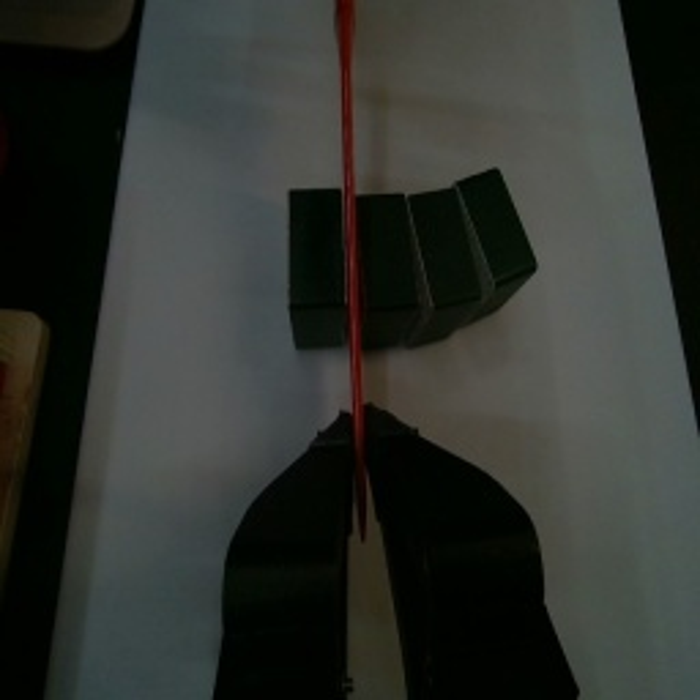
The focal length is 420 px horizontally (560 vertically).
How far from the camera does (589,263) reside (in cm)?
19.2

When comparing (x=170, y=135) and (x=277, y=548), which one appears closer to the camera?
(x=277, y=548)

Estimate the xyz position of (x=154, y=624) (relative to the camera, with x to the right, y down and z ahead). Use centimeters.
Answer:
(-6.7, 6.9, 14.3)

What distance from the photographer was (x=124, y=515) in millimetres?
149

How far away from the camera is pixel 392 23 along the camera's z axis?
8.25 inches

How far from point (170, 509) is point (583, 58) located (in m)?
0.25

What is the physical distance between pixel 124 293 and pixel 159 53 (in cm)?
8.9

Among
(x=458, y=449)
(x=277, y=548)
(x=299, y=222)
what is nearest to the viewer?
(x=277, y=548)

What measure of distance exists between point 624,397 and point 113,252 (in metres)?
0.22

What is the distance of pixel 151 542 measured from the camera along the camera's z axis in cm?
14.8

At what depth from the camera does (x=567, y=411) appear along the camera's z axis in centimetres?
17.6

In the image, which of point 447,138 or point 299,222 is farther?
point 447,138

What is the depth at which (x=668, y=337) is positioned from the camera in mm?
189

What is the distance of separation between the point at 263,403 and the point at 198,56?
0.417ft

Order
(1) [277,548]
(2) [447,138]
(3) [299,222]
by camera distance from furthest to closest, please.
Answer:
(2) [447,138], (3) [299,222], (1) [277,548]

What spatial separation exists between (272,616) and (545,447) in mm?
138

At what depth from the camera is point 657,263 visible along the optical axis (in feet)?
0.65

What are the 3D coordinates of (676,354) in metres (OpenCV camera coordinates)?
(0.147, -0.001, 0.187)

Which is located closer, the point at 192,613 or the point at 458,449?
the point at 192,613

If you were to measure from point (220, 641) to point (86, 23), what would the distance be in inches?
8.08

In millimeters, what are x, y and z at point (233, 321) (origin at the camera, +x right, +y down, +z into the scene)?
(-47, -11, 168)

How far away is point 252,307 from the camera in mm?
170

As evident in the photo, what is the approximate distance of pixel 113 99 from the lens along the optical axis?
0.603 ft
